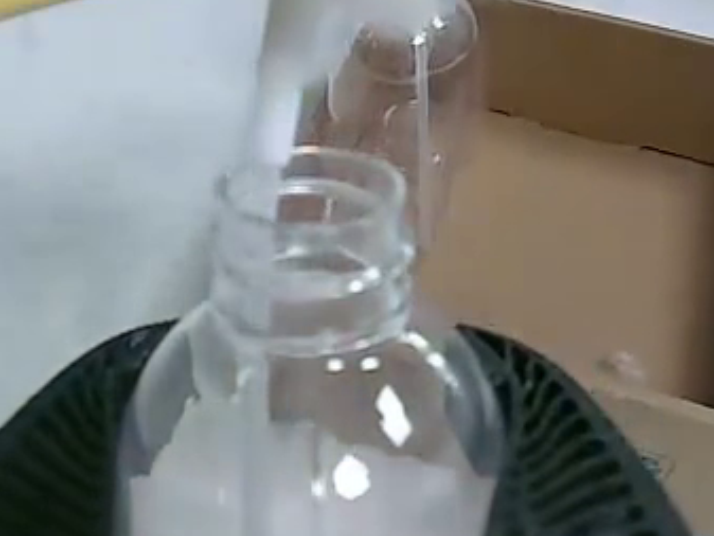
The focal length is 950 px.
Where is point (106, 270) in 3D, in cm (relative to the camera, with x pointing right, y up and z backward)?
(-8.4, -0.1, -32.1)

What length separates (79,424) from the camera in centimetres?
10.0

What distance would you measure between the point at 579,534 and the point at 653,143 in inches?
11.81

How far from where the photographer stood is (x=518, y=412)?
0.109 meters

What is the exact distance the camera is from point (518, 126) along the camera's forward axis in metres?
0.375

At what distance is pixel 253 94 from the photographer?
38.1cm

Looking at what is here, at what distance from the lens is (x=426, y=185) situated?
32.4 cm

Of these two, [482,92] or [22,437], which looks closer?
[22,437]

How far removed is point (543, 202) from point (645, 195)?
0.039 m

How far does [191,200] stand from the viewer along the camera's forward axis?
1.126 ft

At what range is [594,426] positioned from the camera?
0.351ft

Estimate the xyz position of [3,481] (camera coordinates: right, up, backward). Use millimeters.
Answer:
(-33, -20, -92)

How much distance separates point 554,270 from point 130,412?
247 mm

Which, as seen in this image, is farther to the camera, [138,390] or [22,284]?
[22,284]

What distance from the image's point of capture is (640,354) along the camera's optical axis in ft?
1.023

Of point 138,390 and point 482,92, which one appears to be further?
point 482,92

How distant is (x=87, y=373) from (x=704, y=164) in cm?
30.9

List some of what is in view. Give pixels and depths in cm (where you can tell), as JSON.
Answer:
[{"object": "cardboard box", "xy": [636, 210], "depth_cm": 35.1}, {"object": "clear open bottle", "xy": [301, 424]}]
